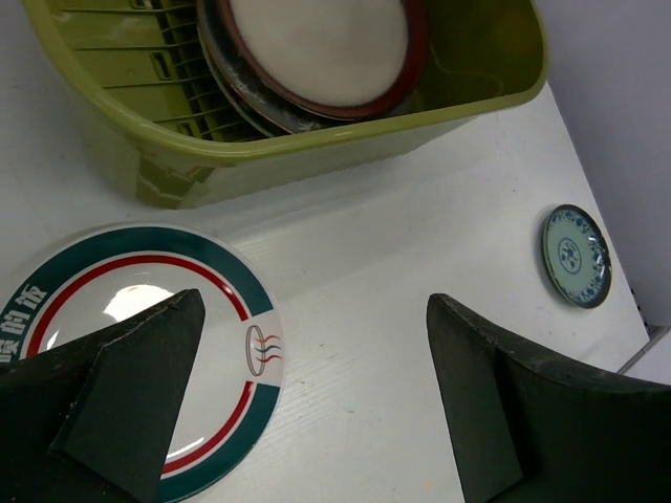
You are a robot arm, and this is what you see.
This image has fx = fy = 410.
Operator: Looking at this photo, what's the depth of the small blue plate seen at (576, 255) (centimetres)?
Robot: 60.0
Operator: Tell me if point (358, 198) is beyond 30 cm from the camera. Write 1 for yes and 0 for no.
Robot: 1
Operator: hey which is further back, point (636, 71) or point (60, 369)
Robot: point (636, 71)
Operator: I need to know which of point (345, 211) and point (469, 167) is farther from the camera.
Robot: point (469, 167)
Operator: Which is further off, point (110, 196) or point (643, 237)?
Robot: point (643, 237)
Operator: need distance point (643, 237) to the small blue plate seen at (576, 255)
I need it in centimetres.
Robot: 17.5
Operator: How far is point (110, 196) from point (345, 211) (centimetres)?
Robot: 21.5
